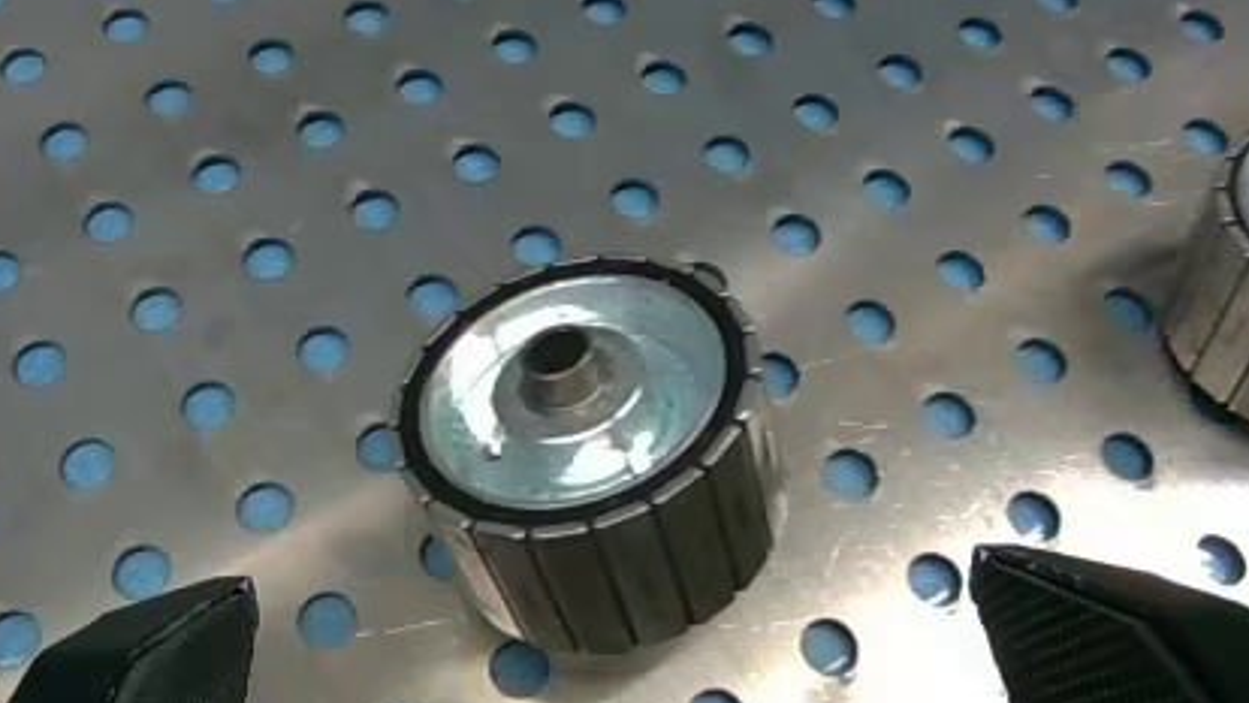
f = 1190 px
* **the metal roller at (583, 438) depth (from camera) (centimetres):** 11.5
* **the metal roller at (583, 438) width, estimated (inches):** 1.3
